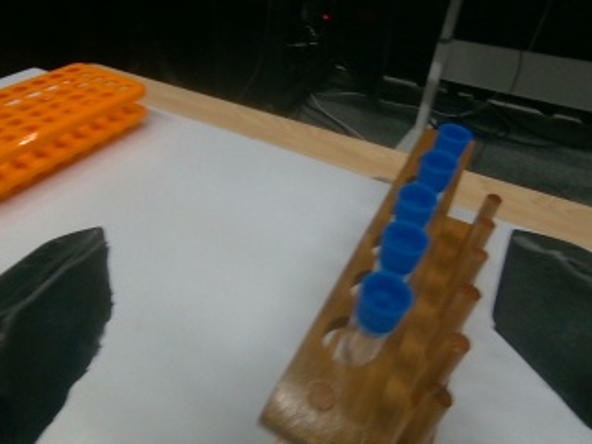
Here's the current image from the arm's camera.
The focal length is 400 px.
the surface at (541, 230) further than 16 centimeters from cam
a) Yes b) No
a)
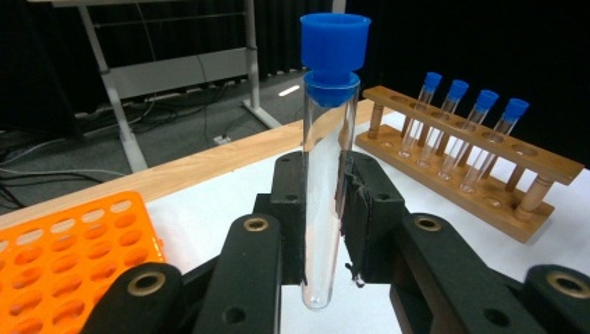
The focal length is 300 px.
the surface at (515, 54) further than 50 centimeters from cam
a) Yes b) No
a)
